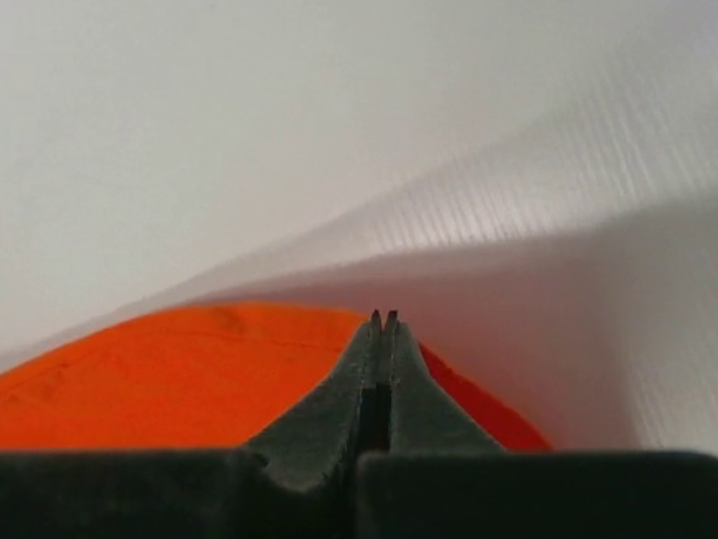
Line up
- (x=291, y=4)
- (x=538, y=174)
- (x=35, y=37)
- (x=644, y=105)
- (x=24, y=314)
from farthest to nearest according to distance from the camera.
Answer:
(x=24, y=314), (x=35, y=37), (x=291, y=4), (x=538, y=174), (x=644, y=105)

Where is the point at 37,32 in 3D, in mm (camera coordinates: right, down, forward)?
(-168, -124, 349)

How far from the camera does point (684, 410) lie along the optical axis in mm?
203

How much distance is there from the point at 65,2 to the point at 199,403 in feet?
0.692

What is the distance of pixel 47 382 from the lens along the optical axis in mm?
395

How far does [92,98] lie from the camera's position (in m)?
0.334

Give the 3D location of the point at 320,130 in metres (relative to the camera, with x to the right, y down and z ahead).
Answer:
(-0.015, -0.056, 0.261)

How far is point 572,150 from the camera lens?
0.208 metres

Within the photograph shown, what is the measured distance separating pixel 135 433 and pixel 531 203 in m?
0.249

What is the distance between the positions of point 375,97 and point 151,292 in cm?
16.0

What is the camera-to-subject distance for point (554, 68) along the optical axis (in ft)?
0.678

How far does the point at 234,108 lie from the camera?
0.284m

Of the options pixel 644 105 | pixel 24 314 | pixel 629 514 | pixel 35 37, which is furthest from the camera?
pixel 24 314

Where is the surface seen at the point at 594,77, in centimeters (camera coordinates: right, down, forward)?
(7.5, -6.1, 20.0)

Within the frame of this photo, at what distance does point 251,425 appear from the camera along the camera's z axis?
30.7cm

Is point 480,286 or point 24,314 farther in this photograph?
point 24,314

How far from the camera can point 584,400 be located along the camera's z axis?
0.723ft

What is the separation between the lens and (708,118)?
0.604 feet

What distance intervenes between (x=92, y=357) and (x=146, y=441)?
5.7cm

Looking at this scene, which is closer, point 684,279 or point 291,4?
point 684,279

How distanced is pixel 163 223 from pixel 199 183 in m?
0.033

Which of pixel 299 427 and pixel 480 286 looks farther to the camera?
pixel 480 286

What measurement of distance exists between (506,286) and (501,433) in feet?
0.171
